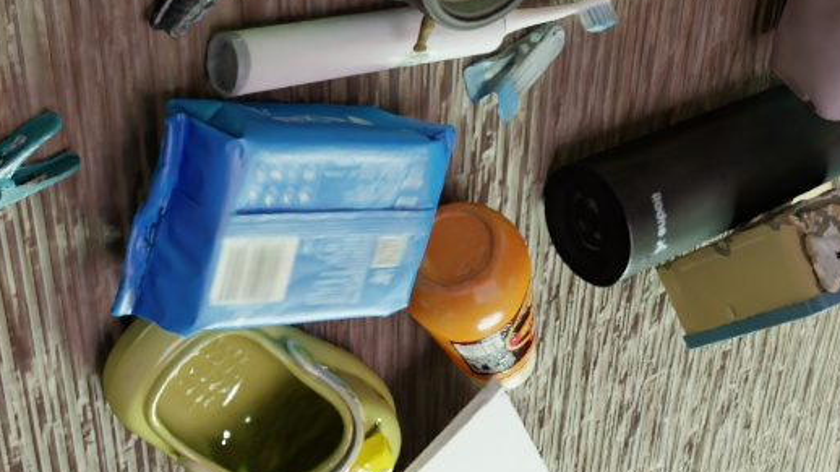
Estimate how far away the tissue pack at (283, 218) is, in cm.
63.3
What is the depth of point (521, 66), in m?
0.706
